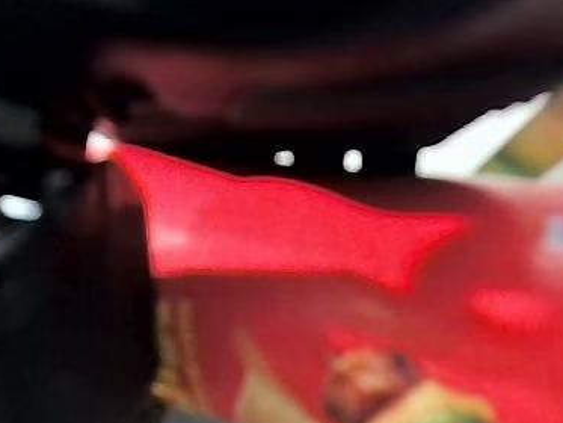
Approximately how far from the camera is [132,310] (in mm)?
79

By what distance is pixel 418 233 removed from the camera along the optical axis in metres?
0.075

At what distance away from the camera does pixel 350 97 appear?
0.199 ft

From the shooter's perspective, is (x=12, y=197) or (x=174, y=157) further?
(x=174, y=157)

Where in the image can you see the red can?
[515,333]

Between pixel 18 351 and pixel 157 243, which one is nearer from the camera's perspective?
pixel 18 351

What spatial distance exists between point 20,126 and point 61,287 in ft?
0.070

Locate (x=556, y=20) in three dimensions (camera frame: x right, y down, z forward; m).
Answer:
(0.030, -0.021, 0.050)

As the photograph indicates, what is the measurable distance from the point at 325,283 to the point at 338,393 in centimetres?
1.9

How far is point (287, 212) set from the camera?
0.082m

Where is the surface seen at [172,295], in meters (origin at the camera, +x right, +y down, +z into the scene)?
(-0.020, 0.015, 0.084)

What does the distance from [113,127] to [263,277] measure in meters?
0.032

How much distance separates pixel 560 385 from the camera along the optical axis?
0.204 feet

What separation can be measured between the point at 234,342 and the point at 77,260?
1.17 inches

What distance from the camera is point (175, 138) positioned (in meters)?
0.075

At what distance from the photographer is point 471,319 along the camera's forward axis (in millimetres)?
68

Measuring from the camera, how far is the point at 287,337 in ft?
0.253
